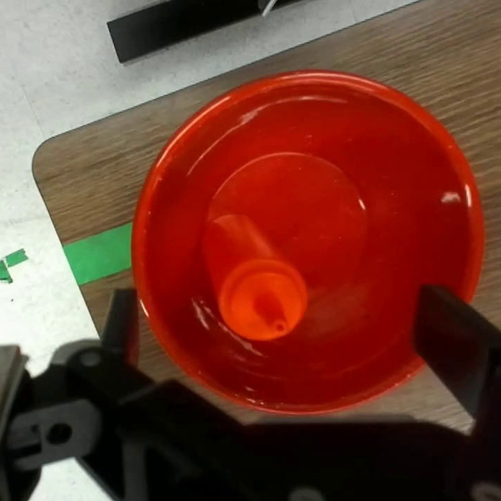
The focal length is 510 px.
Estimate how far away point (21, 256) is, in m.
0.989
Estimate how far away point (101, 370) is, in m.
0.109
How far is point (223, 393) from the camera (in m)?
0.217
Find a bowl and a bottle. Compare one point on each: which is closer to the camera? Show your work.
Bowl: at (389, 173), depth ≈ 25.0 cm
Bottle: at (259, 285), depth ≈ 18.9 cm
Depths: 18.9 < 25.0
Closer: bottle
